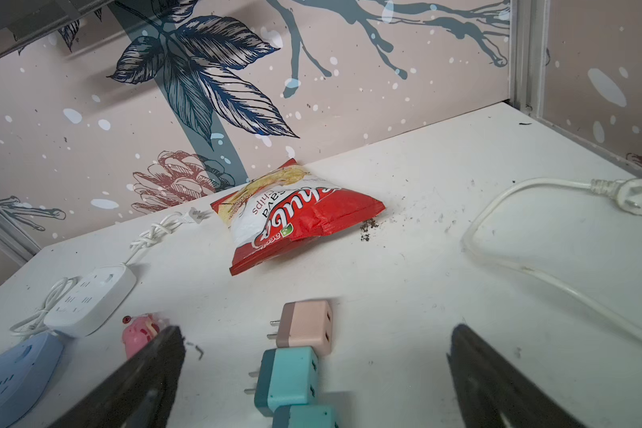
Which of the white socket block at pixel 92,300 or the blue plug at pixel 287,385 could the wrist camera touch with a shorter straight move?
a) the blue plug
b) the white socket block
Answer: a) the blue plug
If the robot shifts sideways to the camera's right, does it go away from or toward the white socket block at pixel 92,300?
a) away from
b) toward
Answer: a) away from
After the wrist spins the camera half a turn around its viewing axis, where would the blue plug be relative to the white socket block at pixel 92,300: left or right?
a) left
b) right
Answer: a) left
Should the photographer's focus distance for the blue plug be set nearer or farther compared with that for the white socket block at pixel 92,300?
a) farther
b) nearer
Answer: b) nearer
